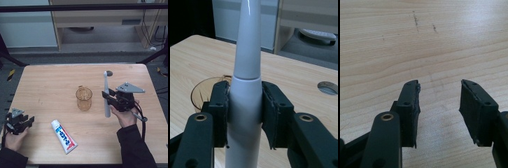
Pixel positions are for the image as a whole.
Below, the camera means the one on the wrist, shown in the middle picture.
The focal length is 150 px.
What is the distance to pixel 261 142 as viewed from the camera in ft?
0.917

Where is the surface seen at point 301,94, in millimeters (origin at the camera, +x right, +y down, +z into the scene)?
(108, 25, 374)

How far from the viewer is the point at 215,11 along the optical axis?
62.34 inches

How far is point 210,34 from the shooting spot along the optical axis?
164.8 cm

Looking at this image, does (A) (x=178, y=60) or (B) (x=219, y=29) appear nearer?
(A) (x=178, y=60)

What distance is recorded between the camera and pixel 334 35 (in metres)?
1.695

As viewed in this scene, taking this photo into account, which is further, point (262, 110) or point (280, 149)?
point (280, 149)

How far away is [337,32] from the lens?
1229 millimetres

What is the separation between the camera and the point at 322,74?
43.4 centimetres

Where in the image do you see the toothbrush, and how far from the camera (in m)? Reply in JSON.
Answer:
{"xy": [247, 87], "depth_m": 0.087}

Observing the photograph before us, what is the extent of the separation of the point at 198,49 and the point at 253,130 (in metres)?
0.504

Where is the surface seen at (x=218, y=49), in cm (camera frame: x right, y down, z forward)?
(-12.7, -12.2, 53.1)

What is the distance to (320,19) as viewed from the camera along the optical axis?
4.016 ft

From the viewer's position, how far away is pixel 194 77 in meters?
0.413

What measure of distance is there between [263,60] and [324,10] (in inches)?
37.90

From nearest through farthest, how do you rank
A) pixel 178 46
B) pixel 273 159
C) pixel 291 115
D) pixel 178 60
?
1. pixel 291 115
2. pixel 273 159
3. pixel 178 60
4. pixel 178 46

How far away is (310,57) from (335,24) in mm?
380

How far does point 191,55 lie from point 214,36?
132.0cm
